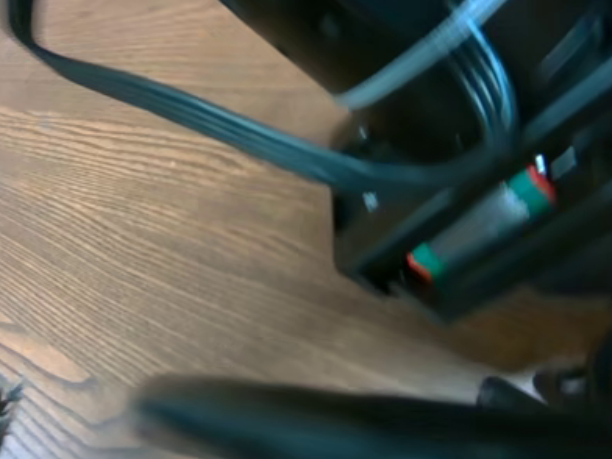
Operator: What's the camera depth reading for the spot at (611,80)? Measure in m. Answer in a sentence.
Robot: From the viewpoint of this photo, the spot at (611,80) is 0.086 m away.
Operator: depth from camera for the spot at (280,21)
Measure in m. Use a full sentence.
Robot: The camera's distance to the spot at (280,21) comes out to 0.090 m.
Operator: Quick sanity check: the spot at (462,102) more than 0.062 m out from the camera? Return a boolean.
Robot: true
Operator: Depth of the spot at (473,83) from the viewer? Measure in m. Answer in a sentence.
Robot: The spot at (473,83) has a depth from the camera of 0.090 m.
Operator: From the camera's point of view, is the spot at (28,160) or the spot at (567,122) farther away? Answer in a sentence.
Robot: Between the spot at (28,160) and the spot at (567,122), the one that lies farther from the camera is the spot at (28,160).
